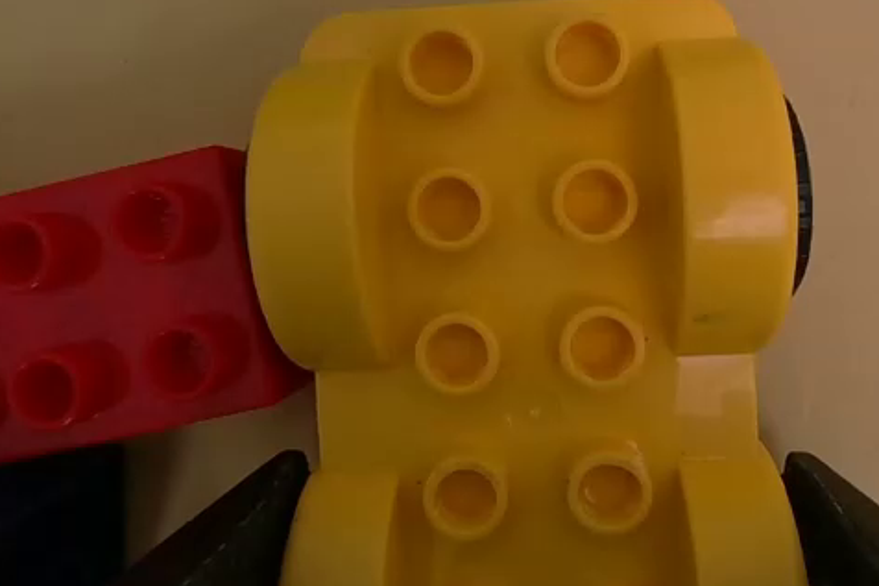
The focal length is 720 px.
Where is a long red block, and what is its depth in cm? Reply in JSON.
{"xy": [96, 302], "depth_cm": 8.4}
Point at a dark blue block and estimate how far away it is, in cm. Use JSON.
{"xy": [30, 561], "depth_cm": 8.2}
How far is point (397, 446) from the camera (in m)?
0.081
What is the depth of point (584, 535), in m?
0.079
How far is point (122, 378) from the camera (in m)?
0.084
